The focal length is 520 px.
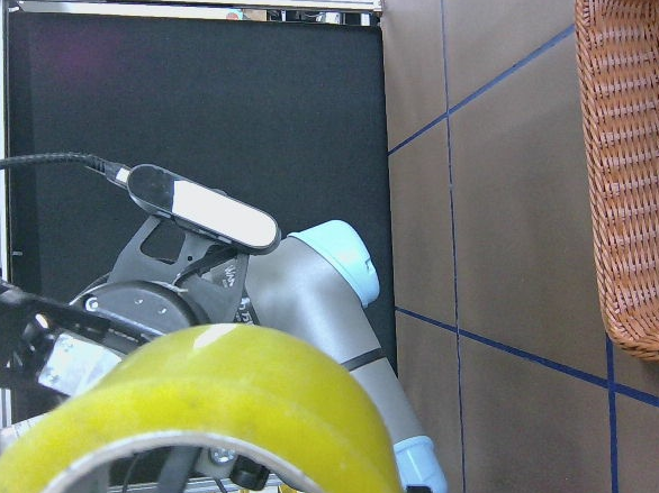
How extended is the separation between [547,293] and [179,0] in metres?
1.072

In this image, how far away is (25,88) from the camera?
1216 mm

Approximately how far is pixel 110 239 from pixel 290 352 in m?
1.213

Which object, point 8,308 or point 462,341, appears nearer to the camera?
point 8,308

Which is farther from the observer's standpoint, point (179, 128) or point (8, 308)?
point (179, 128)

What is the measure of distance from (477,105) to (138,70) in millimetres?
846

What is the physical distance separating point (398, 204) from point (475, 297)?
449 millimetres

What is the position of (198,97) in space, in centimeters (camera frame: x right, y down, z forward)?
(-32.4, -37.0, 128.2)

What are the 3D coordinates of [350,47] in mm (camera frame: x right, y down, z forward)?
(54, -518, 1341)

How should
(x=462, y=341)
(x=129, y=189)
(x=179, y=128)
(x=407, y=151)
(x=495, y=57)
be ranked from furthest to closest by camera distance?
(x=179, y=128)
(x=407, y=151)
(x=462, y=341)
(x=495, y=57)
(x=129, y=189)

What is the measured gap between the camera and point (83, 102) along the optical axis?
1237mm

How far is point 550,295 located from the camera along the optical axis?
0.654 metres

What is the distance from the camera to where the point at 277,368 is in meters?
0.120

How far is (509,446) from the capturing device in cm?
77.8

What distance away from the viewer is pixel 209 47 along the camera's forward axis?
4.220 feet

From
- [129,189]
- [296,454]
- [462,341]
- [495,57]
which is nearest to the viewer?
[296,454]

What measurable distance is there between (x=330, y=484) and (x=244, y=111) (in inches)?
50.18

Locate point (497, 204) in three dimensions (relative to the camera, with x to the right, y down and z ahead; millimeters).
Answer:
(253, -63, 778)

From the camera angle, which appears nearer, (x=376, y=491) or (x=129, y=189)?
(x=376, y=491)

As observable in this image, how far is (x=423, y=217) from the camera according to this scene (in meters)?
1.104

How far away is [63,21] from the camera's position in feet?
4.040

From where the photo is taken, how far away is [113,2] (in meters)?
1.227

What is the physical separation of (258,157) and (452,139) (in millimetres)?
548
